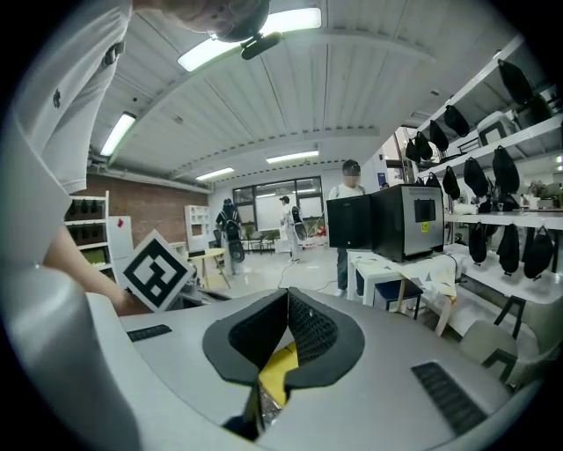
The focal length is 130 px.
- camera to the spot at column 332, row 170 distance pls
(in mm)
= 4179
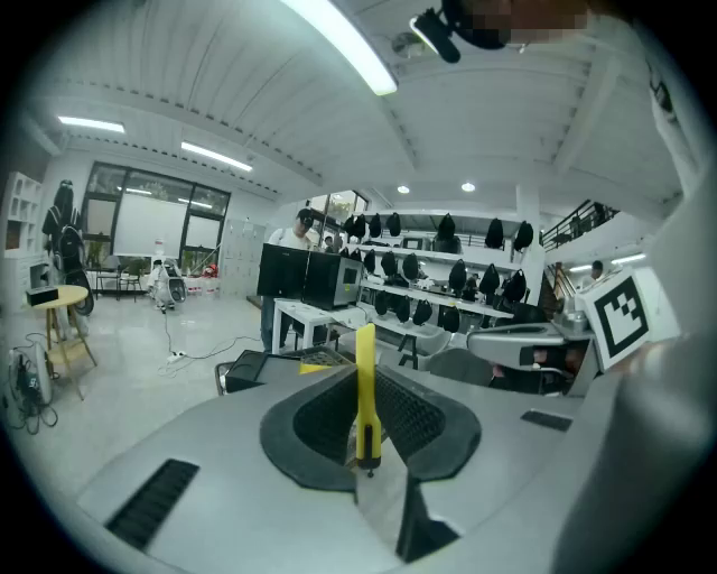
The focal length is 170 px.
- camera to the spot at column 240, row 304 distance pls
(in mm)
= 3140
